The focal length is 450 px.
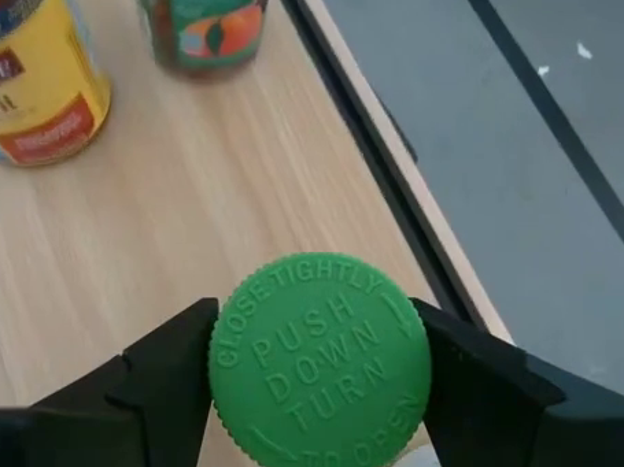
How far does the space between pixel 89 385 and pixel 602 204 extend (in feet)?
4.826

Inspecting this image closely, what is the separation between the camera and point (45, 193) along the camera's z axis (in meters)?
0.203

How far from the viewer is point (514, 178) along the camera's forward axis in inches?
49.29

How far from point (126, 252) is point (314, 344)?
0.149 m

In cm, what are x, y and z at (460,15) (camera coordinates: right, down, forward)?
(43.8, -65.0, 137.1)

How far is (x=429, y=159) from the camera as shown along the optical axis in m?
1.221

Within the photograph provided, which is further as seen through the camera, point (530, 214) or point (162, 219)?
point (530, 214)

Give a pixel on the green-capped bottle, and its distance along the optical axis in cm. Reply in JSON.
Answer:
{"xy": [320, 364], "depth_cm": 8.2}

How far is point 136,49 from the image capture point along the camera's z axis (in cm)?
23.1

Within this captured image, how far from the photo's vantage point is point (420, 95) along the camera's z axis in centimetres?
127.0

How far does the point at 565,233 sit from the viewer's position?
4.049 ft

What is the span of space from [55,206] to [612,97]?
62.78 inches

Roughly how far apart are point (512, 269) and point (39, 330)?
1.174 metres

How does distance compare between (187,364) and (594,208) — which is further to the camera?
(594,208)

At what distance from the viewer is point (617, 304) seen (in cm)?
120.5

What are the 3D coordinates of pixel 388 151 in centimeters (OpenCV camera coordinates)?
(4.6, -5.0, 27.4)

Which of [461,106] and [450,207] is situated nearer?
[450,207]

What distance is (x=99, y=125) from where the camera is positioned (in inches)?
8.06
